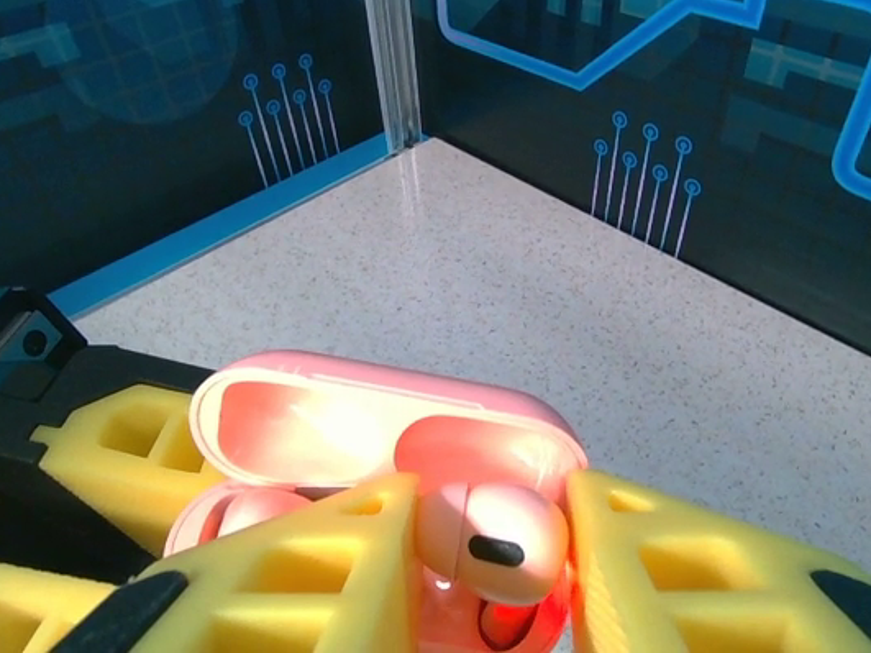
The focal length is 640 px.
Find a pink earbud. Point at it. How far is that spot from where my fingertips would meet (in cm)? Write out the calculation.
Where the fingertips would meet: at (492, 504), depth ≈ 9.3 cm
Pink earbud: at (492, 537), depth ≈ 8.2 cm
Ahead = object depth − fingertip depth = 8.2 − 9.3 = -1.1 cm
Right of the fingertips ≈ 0.0 cm
Down from the fingertips ≈ 0.0 cm
Total distance = √(ahead² + right² + down²) = √((-1.1)² + 0.0² + 0.0²) = 1.1 cm
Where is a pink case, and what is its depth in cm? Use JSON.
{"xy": [289, 422], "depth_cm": 9.9}
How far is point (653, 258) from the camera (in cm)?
67.4
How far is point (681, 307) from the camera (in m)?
0.62
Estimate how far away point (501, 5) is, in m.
0.69
